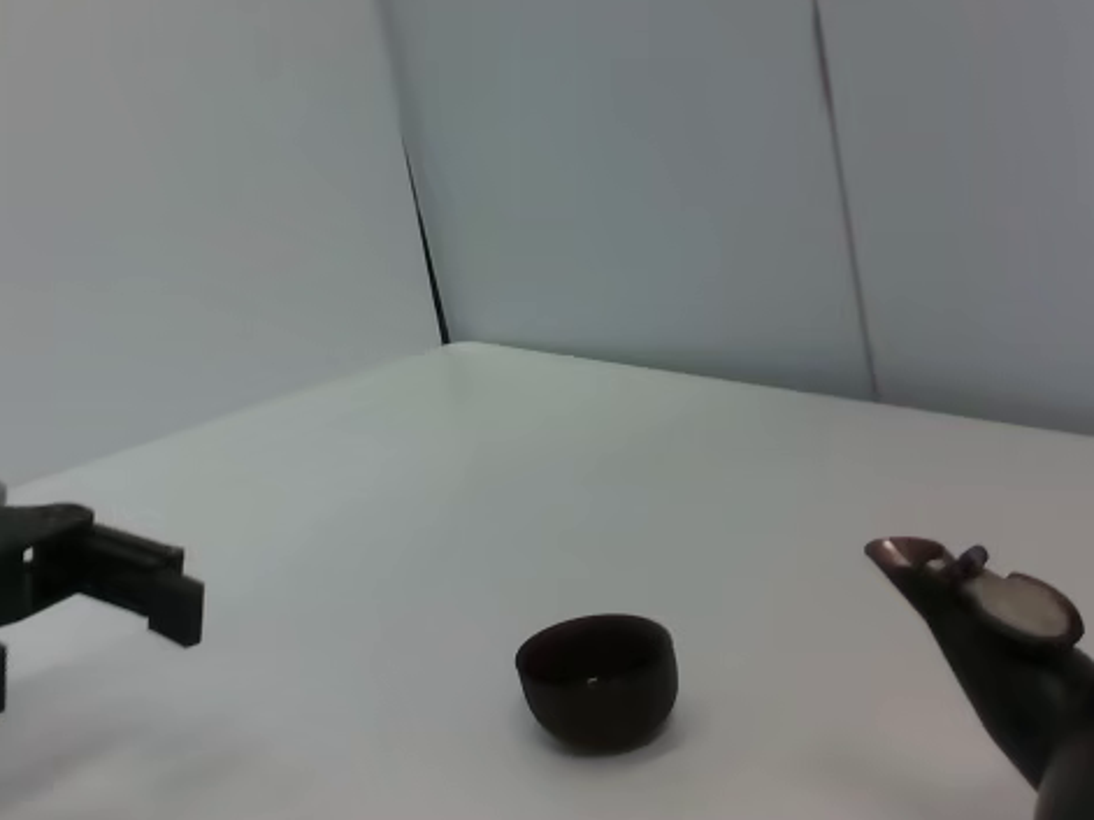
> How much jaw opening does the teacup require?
4.9 cm
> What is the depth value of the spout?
29.9 cm
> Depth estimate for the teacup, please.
47.3 cm
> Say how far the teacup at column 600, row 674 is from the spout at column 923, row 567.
19.0 cm
